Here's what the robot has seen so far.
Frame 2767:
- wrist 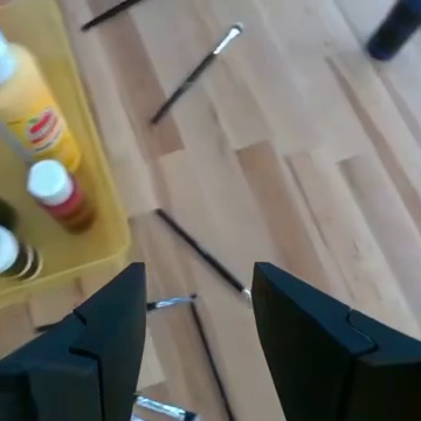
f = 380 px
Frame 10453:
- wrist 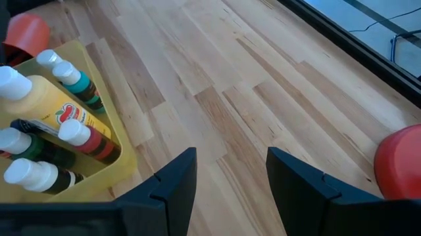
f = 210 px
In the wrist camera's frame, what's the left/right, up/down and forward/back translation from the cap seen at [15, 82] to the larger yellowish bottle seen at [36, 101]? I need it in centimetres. Right 0.6 centimeters, down 1.7 centimeters, forward 1.6 centimeters.
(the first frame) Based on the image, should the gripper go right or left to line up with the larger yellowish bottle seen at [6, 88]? Left.
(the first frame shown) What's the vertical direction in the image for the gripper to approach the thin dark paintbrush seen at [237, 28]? Up.
